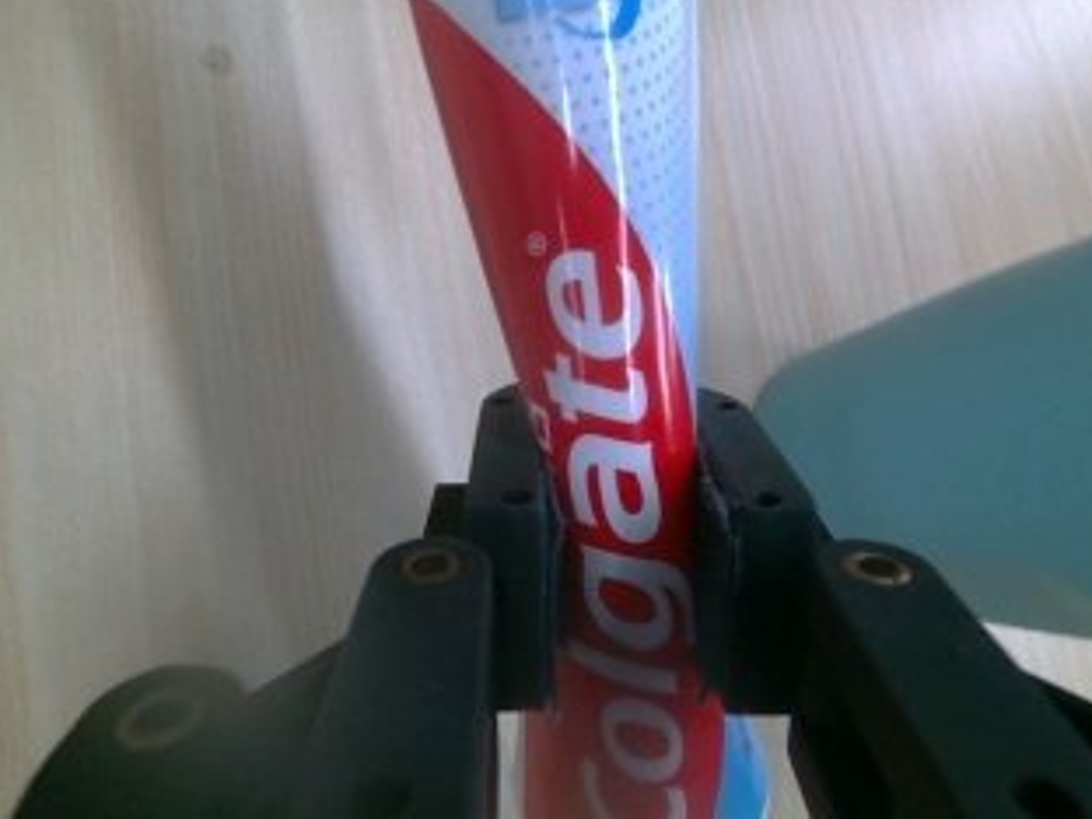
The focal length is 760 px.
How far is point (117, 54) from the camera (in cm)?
15.2
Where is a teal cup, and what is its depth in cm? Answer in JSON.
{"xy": [1034, 432], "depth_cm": 13.8}
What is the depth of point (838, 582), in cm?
6.5
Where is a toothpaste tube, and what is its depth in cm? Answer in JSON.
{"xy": [561, 57], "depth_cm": 6.5}
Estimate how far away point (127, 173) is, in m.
0.148
